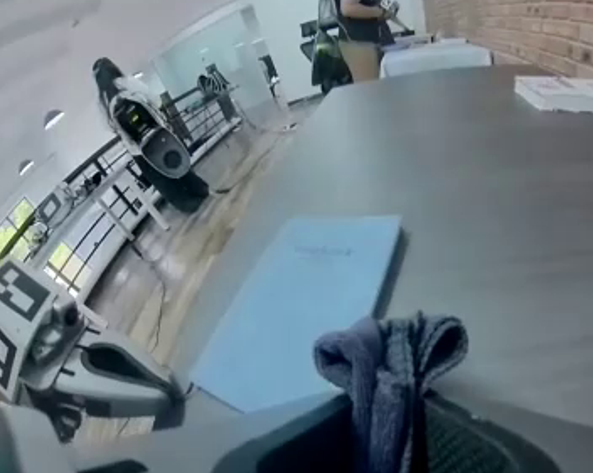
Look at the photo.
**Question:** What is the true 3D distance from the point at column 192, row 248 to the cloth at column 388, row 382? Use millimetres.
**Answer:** Around 2223 mm, point to point.

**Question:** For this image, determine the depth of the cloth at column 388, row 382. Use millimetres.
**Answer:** 83 mm from the camera.

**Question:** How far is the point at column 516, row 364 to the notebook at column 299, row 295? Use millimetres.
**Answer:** ~187 mm

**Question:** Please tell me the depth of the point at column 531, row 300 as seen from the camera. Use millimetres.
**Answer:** Close to 129 mm.

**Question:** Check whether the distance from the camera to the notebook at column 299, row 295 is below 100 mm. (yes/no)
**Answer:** No

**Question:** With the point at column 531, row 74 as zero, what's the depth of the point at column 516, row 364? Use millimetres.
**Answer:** That's about -386 mm.

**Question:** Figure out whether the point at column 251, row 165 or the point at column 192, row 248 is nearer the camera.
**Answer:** That's the point at column 192, row 248.

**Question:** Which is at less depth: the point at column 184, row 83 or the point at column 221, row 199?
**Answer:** The point at column 221, row 199, I think.

